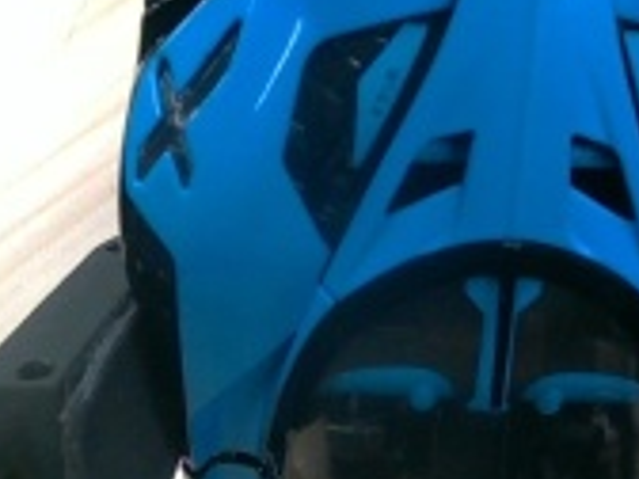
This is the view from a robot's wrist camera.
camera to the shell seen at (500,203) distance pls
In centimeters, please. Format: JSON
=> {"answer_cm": 6.3}
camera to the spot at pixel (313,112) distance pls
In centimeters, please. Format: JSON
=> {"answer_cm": 6.5}
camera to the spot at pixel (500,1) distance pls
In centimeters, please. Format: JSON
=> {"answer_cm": 5.9}
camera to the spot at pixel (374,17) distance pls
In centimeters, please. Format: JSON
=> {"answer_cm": 6.1}
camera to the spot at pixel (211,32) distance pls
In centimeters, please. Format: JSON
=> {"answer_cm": 6.5}
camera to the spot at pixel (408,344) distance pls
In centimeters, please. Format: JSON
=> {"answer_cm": 7.0}
